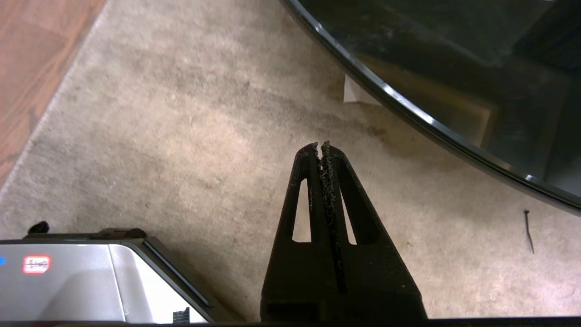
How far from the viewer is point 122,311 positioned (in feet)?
1.153

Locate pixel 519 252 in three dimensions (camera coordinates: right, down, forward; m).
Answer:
(0.457, 0.184, 0.586)

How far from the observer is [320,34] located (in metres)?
0.211

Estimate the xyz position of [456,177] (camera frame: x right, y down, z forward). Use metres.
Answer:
(0.339, 0.034, 0.605)

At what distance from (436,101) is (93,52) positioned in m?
0.738

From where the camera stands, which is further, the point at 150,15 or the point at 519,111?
the point at 150,15

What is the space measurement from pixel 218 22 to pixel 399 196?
545 mm

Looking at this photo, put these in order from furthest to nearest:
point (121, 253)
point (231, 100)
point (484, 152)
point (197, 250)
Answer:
point (231, 100) → point (197, 250) → point (121, 253) → point (484, 152)

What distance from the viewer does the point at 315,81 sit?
640 millimetres

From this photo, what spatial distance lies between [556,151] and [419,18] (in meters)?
0.130

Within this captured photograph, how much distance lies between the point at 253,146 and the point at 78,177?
37.2 cm

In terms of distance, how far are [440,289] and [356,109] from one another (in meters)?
0.397

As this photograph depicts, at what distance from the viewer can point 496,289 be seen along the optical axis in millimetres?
576

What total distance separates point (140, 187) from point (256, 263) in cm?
28.5

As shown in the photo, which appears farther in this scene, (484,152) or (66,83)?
(66,83)

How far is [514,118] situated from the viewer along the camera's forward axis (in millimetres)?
201

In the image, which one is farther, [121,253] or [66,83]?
[66,83]

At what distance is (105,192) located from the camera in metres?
0.612

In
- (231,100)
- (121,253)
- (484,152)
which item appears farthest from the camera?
(231,100)

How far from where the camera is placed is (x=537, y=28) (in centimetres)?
21.4

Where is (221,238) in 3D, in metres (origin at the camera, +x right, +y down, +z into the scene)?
(-0.139, 0.154, 0.594)

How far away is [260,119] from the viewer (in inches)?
24.81

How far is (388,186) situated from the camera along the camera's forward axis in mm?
605
